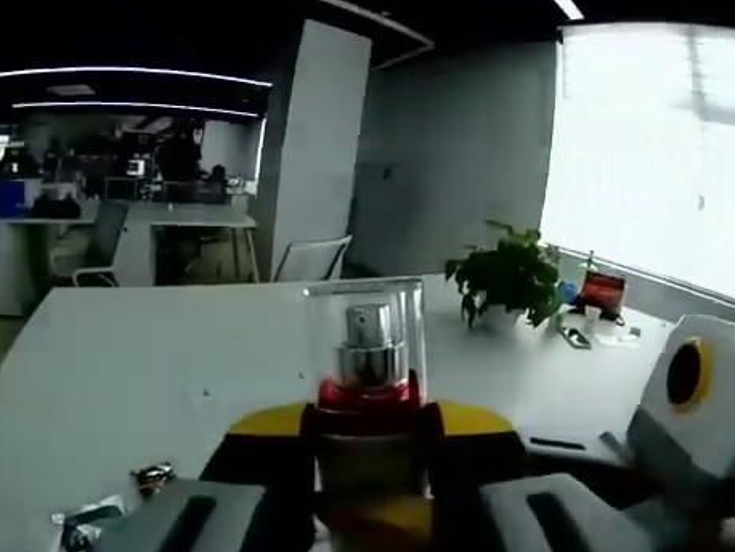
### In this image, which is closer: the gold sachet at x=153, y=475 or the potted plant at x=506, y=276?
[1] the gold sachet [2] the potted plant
[1] the gold sachet

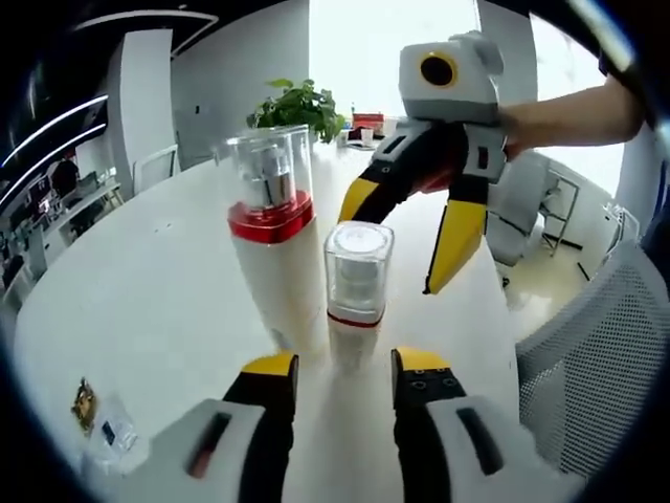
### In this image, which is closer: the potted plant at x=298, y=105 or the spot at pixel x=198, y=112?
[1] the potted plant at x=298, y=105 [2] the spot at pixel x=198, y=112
[1] the potted plant at x=298, y=105

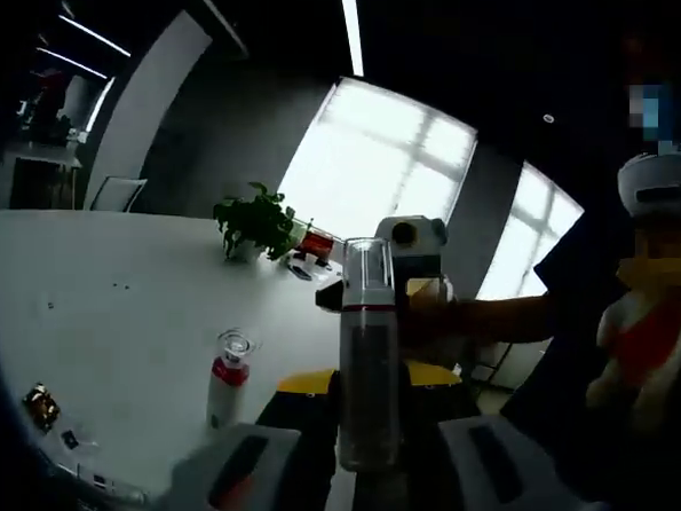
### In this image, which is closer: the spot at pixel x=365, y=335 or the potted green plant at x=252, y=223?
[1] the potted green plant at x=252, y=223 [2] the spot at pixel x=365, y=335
[2] the spot at pixel x=365, y=335

